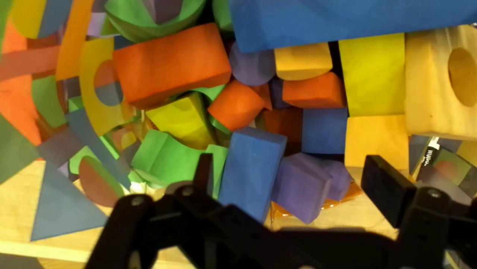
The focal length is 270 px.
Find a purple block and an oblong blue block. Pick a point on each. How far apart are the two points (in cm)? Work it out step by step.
Purple block: at (299, 185), depth: about 20.7 cm
Oblong blue block: at (253, 164), depth: about 20.3 cm
Gap across the image: about 3.9 cm
Depth gap = 20.7 - 20.3 = 0.4 cm
Straight-line distance = sqrt(gap across the image^2 + depth gap^2) = sqrt(3.9^2 + 0.4^2) = 3.9 cm
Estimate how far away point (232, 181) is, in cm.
20.9
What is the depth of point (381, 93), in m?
0.190
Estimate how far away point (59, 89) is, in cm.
16.5
